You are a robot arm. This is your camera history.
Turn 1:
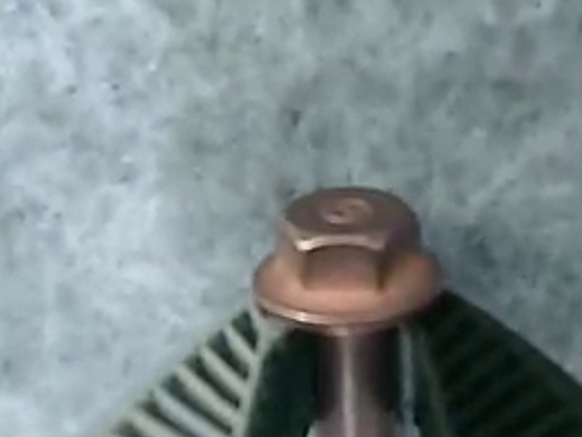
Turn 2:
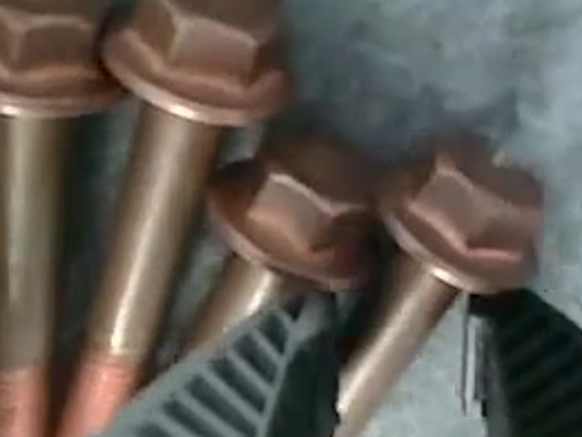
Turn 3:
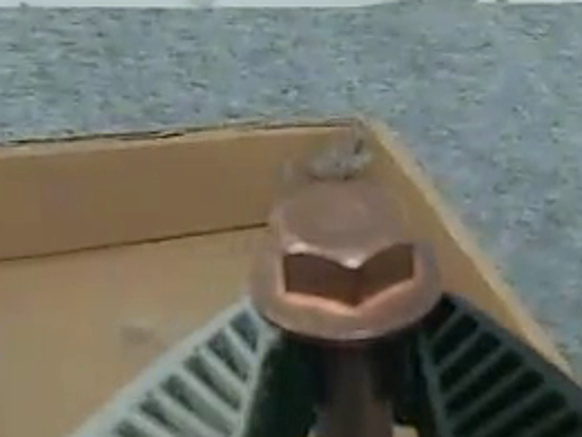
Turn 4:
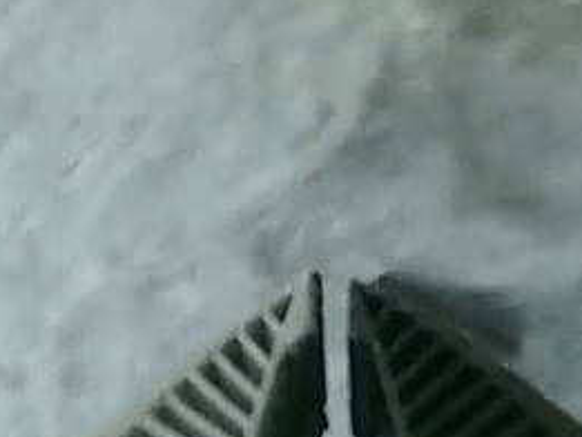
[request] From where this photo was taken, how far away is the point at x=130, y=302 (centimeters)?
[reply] 24.4 centimetres
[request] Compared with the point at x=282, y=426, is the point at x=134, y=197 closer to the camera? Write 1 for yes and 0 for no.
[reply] 0
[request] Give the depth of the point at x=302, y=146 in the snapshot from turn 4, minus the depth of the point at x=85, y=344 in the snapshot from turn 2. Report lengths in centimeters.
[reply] 10.6 centimetres
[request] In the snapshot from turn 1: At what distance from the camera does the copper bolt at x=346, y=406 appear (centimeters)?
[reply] 11.7 centimetres
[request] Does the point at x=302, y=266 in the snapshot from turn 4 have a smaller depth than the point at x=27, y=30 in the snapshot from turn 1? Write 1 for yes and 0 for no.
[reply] 0
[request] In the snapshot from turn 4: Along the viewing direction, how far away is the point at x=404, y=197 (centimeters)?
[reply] 22.9 centimetres
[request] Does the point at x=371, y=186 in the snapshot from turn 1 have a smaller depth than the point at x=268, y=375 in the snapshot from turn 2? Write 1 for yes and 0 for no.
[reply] 0
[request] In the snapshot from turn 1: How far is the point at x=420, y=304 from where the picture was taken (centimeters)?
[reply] 11.2 centimetres
